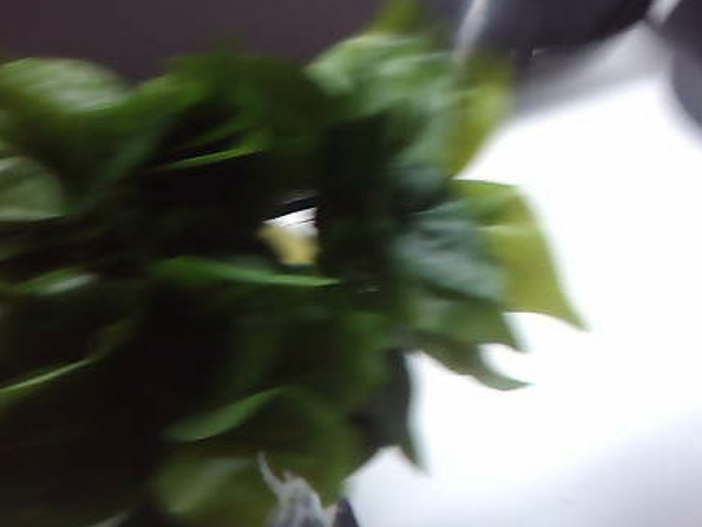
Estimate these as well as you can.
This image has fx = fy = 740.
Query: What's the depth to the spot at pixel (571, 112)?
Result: 29.0 inches
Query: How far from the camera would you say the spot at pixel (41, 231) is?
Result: 9.6 inches
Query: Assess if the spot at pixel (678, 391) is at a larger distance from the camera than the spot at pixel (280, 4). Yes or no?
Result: No
